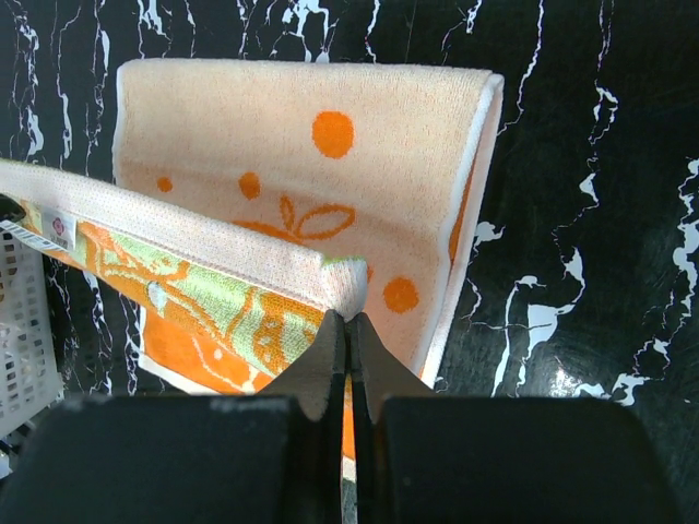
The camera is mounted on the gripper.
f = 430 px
The depth at pixel [517, 313] is 19.9 centimeters.
The distance of pixel [606, 292] from pixel [312, 192] is about 14.9 centimeters.
From the lens, pixel [514, 117] is about 18.5 centimeters away.
The camera sees pixel [284, 179] at a depth of 24.1 centimeters.
From the viewpoint of this photo, pixel [293, 493] is 4.2 centimeters away.
